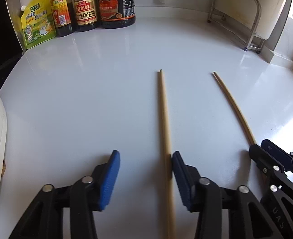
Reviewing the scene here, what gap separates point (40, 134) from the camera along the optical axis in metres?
0.136

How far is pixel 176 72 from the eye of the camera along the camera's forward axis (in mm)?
199

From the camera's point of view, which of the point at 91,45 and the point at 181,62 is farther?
the point at 91,45

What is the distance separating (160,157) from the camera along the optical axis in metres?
0.129

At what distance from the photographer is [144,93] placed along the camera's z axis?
0.173 m

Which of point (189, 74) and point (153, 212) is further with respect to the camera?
point (189, 74)

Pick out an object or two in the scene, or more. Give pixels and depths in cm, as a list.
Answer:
- soy sauce jug (116, 1): 24.0 cm
- white countertop (101, 80): 18.6 cm

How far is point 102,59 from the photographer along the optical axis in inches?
8.56

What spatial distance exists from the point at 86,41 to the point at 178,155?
0.319 metres

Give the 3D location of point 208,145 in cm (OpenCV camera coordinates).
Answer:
(6.6, 2.7, 13.6)

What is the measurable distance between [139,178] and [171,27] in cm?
36.8

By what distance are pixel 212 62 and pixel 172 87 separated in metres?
0.118

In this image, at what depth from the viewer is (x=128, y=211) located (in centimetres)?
10.0

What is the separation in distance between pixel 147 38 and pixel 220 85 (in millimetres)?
188

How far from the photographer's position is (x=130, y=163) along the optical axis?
125mm

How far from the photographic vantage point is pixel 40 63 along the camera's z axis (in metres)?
0.230

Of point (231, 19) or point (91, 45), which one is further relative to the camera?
point (231, 19)

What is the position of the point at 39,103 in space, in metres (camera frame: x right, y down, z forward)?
(-0.163, -0.025, 0.164)
